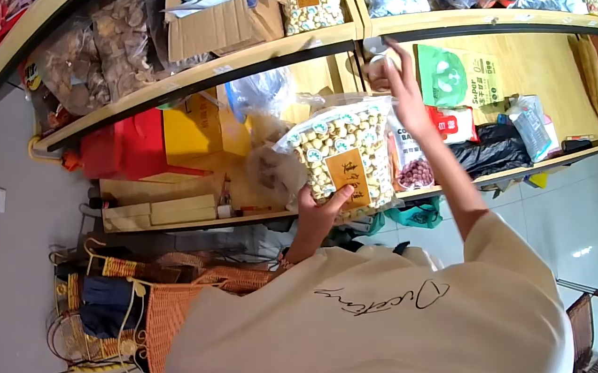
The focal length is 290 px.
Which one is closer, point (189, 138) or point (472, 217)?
point (472, 217)

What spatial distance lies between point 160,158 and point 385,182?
2.177 feet

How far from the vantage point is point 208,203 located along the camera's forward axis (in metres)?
1.003

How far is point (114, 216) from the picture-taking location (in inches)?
41.66

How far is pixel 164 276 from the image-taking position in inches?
41.18

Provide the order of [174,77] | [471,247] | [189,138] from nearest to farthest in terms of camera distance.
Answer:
[471,247], [174,77], [189,138]

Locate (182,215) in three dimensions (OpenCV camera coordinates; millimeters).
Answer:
(-433, 114, 1019)

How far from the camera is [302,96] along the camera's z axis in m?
0.917

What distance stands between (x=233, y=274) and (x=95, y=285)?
1.607ft

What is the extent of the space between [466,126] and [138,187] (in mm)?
1290

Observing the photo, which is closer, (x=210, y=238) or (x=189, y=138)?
(x=189, y=138)

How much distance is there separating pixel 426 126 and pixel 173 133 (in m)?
0.668

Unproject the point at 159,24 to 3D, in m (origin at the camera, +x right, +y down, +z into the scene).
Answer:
(-0.278, -0.325, 0.462)

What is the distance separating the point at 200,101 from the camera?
0.733 m

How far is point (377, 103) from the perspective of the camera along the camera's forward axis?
349 millimetres

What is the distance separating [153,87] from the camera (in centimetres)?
62.3

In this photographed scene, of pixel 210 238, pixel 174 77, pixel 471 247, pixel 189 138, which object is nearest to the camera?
pixel 471 247

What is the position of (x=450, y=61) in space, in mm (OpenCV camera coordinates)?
(543, -426, 843)

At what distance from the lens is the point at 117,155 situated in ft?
2.642

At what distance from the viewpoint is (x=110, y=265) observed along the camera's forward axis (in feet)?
2.648

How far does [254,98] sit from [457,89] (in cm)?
68.1

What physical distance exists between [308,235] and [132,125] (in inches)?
28.89
